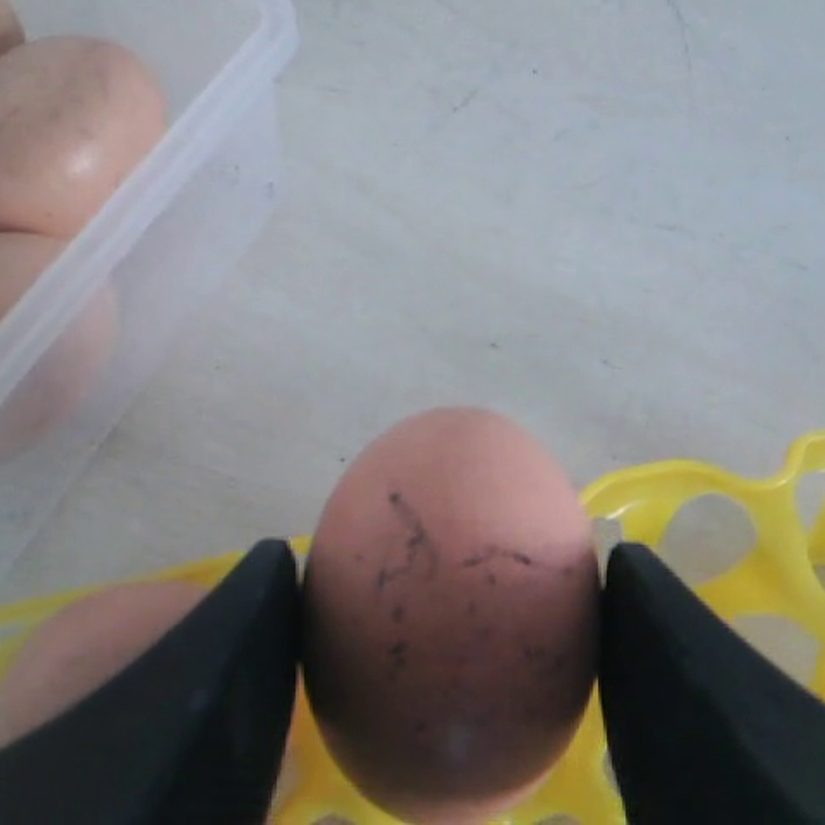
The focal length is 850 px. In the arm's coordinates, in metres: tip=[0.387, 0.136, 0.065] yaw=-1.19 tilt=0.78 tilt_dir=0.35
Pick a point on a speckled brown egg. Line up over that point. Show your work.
Speckled brown egg: at (451, 621)
Going straight down, the gripper lands at: (451, 600)
Offset right in the picture ≈ -0.001 m
Offset up in the picture ≈ -0.006 m
Picture right, in the arm's axes = (cos(yaw), sin(yaw)) = (cos(-1.19), sin(-1.19)) = (0.372, -0.928)
Picture up, in the arm's axes = (-sin(yaw), cos(yaw)) = (0.928, 0.372)
Move = offset right * picture right + offset up * picture up = -0.001 * (0.372, -0.928) + (-0.006) * (0.928, 0.372) = (-0.006, -0.001) m
Target = tip + move = (0.387, 0.136) + (-0.006, -0.001) = (0.381, 0.135) m
Length of the move = sqrt((-0.006)^2 + (-0.001)^2) = 0.006 m
Lined up already (within 0.02 m)? 0.006 < 0.02, so yes
